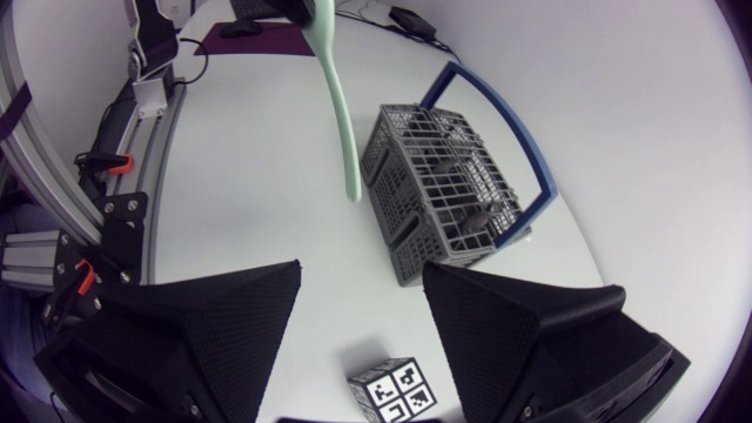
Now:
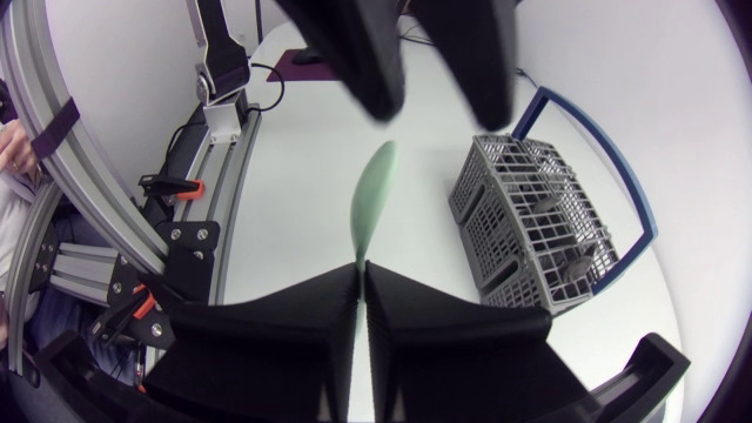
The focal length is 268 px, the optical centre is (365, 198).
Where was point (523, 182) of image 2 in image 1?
[426, 146]
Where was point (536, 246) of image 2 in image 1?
[434, 202]
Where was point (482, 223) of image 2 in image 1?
[387, 184]
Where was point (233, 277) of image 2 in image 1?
[162, 245]
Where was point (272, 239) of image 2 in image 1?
[195, 206]
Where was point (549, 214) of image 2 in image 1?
[450, 175]
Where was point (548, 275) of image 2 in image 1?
[446, 228]
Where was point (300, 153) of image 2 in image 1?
[221, 124]
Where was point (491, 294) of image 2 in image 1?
[399, 248]
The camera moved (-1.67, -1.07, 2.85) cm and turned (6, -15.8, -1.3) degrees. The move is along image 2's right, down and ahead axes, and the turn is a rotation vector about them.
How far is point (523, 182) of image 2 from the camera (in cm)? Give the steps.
Match in image 1: (426, 146)
Lens distortion: too large to triangulate
Estimated depth ≈ 25.4 cm
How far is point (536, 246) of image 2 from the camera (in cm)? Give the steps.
Match in image 1: (434, 202)
Lens distortion: too large to triangulate
Estimated depth ≈ 21.2 cm
